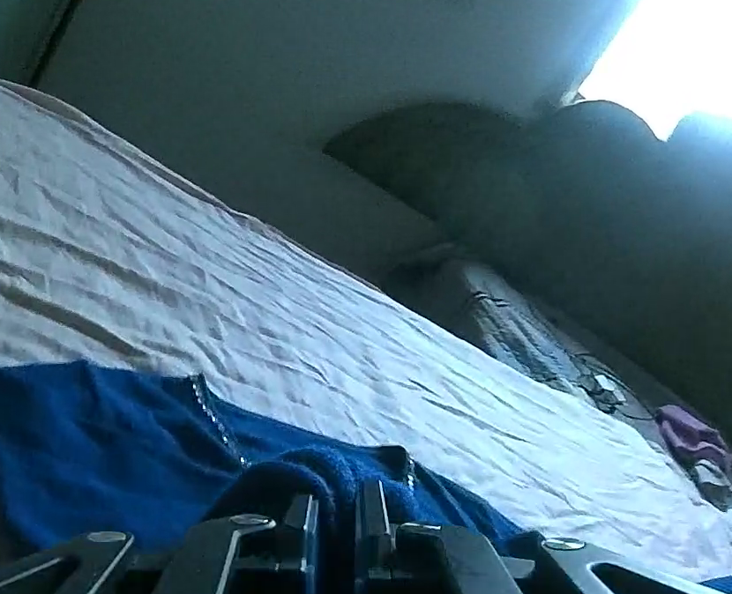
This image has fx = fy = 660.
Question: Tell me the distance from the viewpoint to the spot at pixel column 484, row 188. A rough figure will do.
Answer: about 1.7m

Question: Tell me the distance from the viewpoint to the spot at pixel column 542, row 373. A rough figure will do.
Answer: about 1.2m

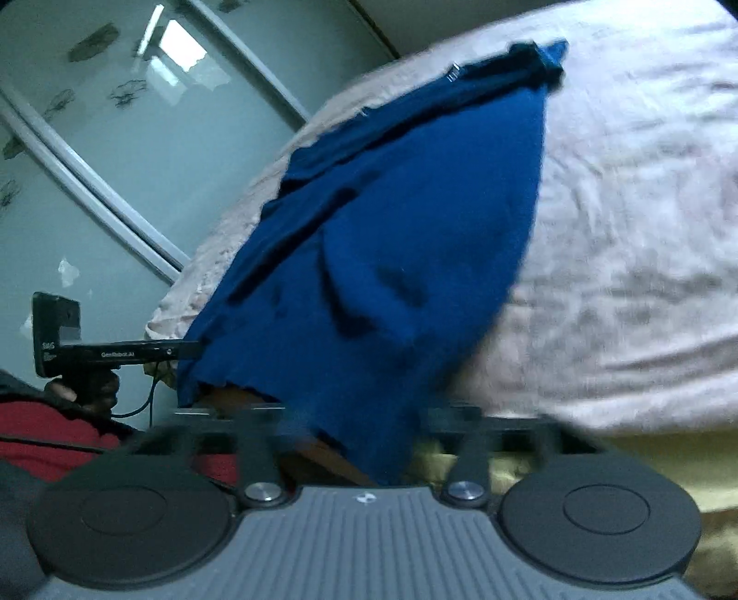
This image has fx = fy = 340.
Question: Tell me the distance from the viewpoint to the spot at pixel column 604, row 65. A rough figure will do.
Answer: about 0.2m

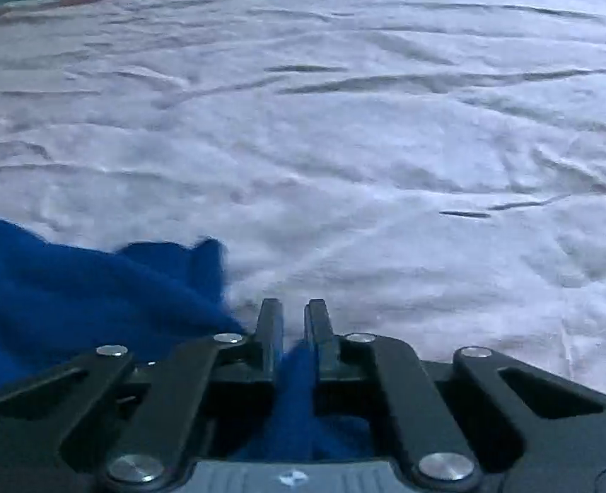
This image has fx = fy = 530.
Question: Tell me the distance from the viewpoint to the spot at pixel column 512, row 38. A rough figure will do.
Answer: about 0.3m

